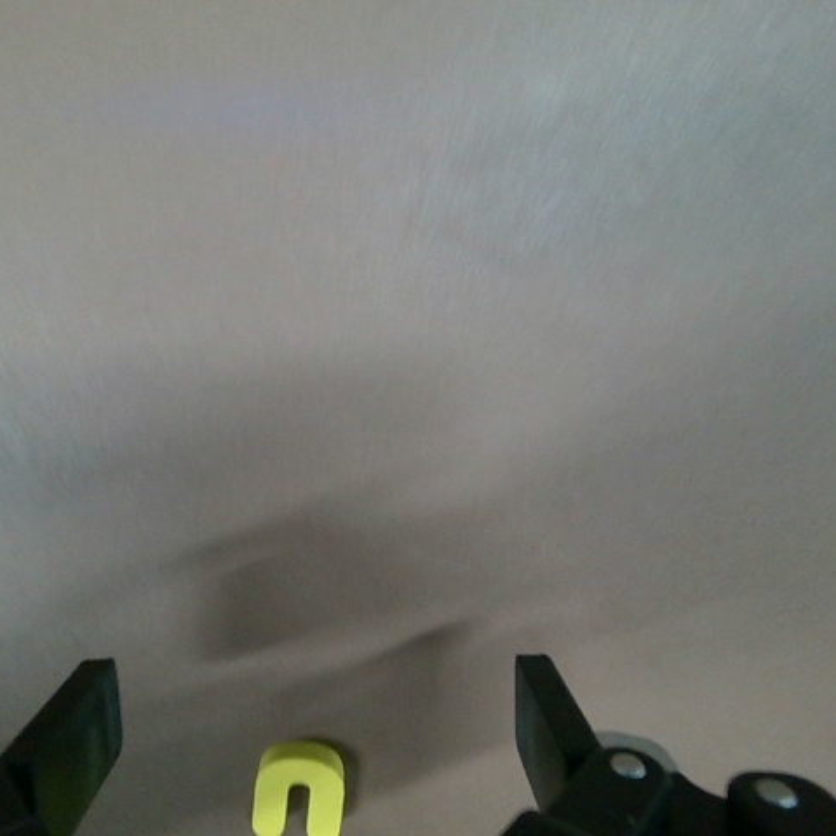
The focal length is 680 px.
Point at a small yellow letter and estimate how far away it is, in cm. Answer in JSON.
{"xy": [296, 761], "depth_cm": 17.3}
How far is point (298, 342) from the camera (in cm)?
16.2
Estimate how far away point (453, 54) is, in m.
0.153
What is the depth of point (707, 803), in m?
0.101
